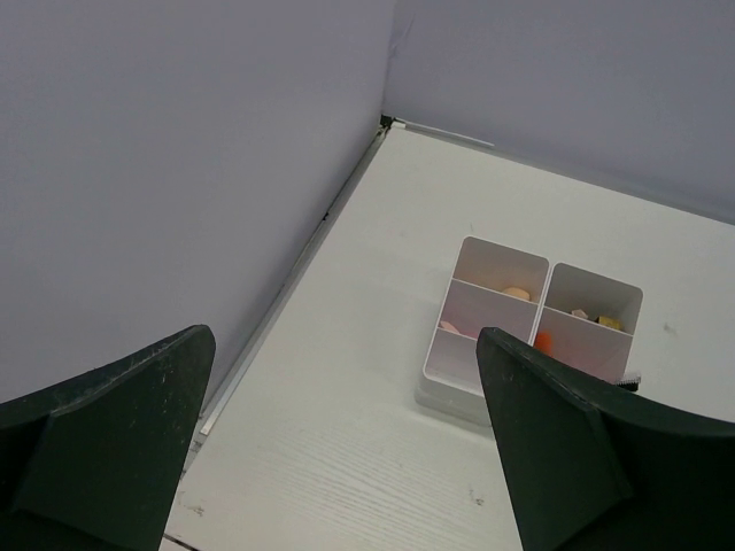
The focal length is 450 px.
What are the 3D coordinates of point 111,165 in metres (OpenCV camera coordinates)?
(-0.165, -0.077, 0.292)

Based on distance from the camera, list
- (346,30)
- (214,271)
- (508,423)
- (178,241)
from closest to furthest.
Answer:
1. (508,423)
2. (178,241)
3. (214,271)
4. (346,30)

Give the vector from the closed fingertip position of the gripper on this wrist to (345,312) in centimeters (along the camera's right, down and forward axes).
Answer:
(-1.7, 2.2, 42.8)

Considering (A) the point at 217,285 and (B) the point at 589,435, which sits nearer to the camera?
(B) the point at 589,435

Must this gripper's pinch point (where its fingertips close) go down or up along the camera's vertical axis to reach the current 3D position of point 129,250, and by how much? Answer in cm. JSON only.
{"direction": "up", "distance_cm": 4.1}

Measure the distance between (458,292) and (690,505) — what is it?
433mm

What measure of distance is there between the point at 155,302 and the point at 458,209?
473 millimetres

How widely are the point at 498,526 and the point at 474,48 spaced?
26.01 inches

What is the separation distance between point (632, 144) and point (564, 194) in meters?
0.14

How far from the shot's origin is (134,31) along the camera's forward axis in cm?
27.3

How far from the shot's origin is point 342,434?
1.589ft

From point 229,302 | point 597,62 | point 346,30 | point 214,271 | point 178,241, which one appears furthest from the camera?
point 597,62

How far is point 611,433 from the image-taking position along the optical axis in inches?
2.80

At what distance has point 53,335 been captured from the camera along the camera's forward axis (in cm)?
29.3

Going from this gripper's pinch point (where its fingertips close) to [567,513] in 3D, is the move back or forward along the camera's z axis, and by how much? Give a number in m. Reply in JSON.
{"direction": "back", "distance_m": 0.064}

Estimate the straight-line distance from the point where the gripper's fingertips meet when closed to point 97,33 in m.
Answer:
0.23

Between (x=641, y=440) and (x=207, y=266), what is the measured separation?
431mm

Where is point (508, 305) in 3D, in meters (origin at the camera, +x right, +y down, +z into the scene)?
(0.153, 0.025, 0.473)

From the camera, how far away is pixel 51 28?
0.738 ft

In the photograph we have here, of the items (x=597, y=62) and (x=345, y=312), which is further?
(x=597, y=62)

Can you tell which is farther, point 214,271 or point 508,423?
point 214,271

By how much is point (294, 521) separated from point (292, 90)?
0.45 meters

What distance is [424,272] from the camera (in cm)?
62.3

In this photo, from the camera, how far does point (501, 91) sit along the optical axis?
73.5 cm

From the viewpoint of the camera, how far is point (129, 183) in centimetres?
31.2

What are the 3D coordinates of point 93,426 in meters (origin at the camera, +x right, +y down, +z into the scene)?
(-0.051, 0.027, 0.083)

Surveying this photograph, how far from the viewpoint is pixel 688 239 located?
68.4cm
